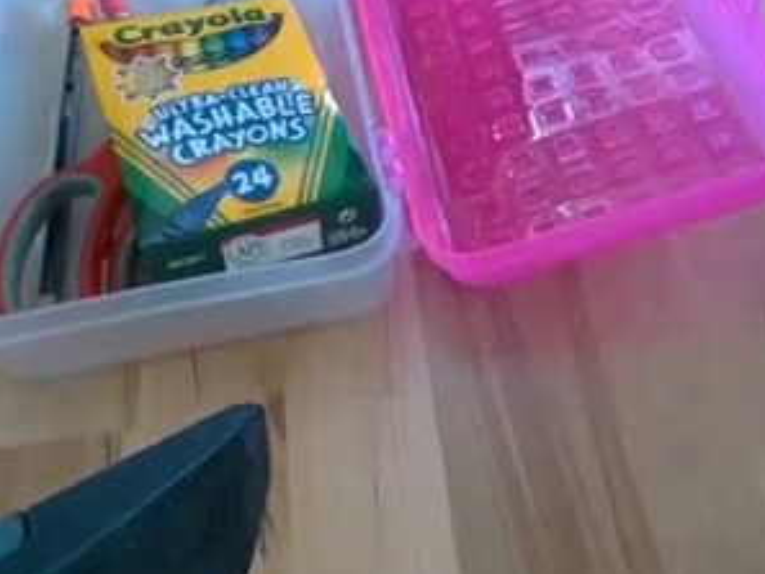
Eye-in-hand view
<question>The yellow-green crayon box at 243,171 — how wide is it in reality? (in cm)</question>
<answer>~6.8 centimeters</answer>
